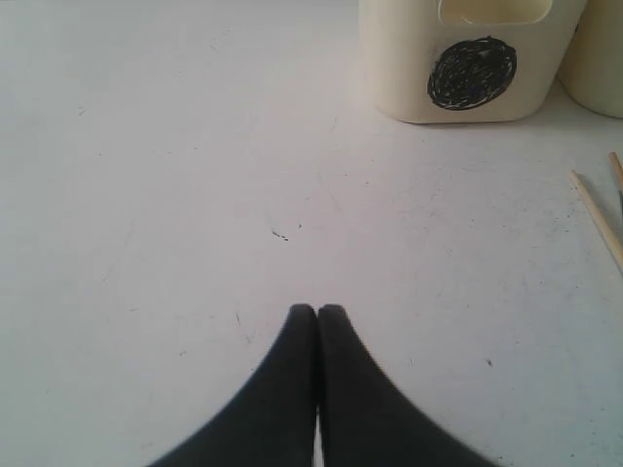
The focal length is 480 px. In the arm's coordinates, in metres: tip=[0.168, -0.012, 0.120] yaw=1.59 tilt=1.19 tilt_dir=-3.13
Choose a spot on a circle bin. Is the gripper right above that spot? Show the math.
Circle bin: pixel (472, 63)
Going straight down, the gripper lands: below the picture
Error right in the picture ≈ 0.125 m
Error up in the picture ≈ 0.287 m
Picture right, in the arm's axes = (cos(yaw), sin(yaw)) = (cos(1.59), sin(1.59)) = (-0.019, 1.000)
Picture up, in the arm's axes = (-sin(yaw), cos(yaw)) = (-1.000, -0.019)
Move = error right × picture right + error up × picture up = 0.125 × (-0.019, 1.000) + 0.287 × (-1.000, -0.019) = (-0.289, 0.120) m
New position = tip + move = (0.168, -0.012) + (-0.289, 0.120) = (-0.121, 0.108) m
Length of the move = √((-0.289)² + 0.120²) = 0.313 m
Lined up (within 0.02 m)? 0.313 ≥ 0.02, so no
